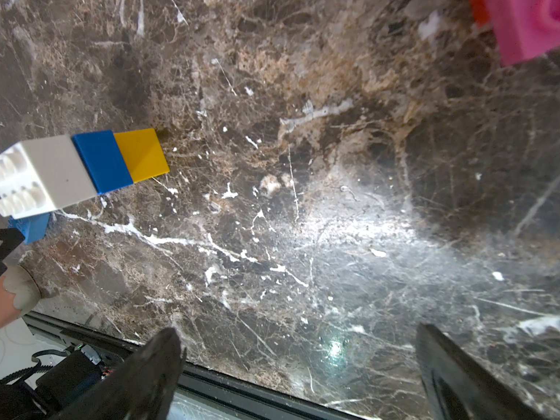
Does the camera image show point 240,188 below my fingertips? No.
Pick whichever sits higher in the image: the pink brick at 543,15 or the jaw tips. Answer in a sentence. In the image, the pink brick at 543,15 appears higher than the jaw tips.
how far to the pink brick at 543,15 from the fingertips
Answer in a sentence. From the fingertips, the distance to the pink brick at 543,15 comes to 115 millimeters.
